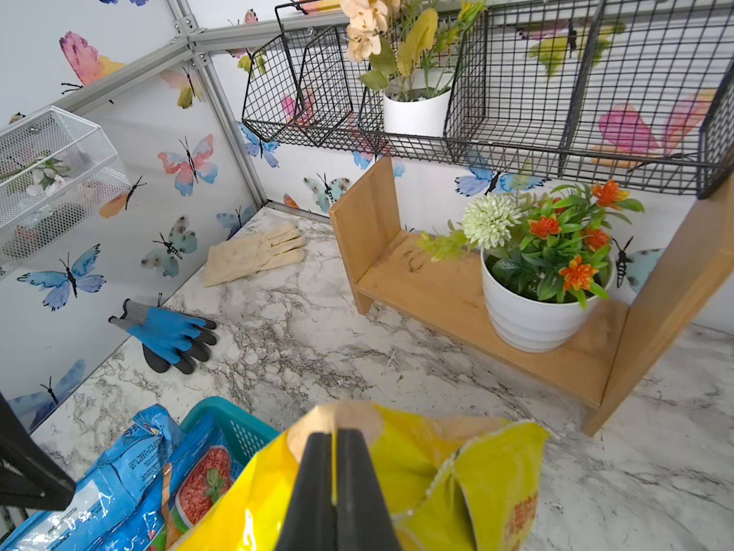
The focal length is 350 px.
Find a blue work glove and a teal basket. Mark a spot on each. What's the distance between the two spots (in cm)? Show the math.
Blue work glove: at (175, 334), depth ≈ 67.1 cm
Teal basket: at (248, 432), depth ≈ 43.3 cm
Gap across the image ≈ 20.3 cm
Depth gap = 67.1 - 43.3 = 23.8 cm
Distance = sqrt(gap across the image^2 + depth gap^2) = sqrt(20.3^2 + 23.8^2) = 31.3 cm
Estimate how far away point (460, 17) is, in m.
0.389
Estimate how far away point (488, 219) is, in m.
0.392
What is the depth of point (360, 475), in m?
0.074
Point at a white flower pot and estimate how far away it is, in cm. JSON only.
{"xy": [535, 326], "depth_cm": 38.0}
